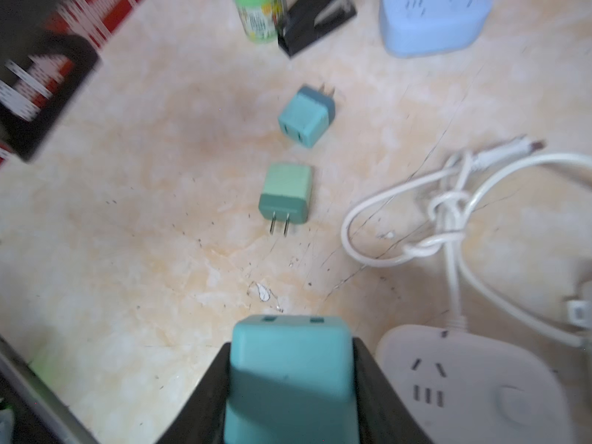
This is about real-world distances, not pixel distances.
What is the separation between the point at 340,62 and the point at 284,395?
12.34 inches

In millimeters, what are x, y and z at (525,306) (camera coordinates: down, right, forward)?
(56, 163, 185)

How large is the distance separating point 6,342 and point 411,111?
1.506 feet

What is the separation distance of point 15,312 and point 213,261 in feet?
0.724

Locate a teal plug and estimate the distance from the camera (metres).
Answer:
(290, 376), 0.077 metres

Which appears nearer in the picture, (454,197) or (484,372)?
(484,372)

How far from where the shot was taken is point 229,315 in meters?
0.215

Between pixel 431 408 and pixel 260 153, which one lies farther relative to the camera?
pixel 260 153

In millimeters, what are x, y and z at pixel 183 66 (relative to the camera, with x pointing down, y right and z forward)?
(-201, -155, 332)

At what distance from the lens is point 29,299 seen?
0.252m

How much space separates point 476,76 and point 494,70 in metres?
0.017

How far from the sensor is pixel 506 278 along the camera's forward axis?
0.192 meters

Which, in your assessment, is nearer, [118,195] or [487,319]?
[487,319]

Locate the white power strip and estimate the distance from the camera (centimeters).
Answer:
(466, 387), 15.1 centimeters

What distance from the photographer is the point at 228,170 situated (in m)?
0.265

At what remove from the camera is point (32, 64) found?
36.5 centimetres

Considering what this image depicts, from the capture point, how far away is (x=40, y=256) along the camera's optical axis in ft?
0.878

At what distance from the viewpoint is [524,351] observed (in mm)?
154

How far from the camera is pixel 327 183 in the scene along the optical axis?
9.49 inches
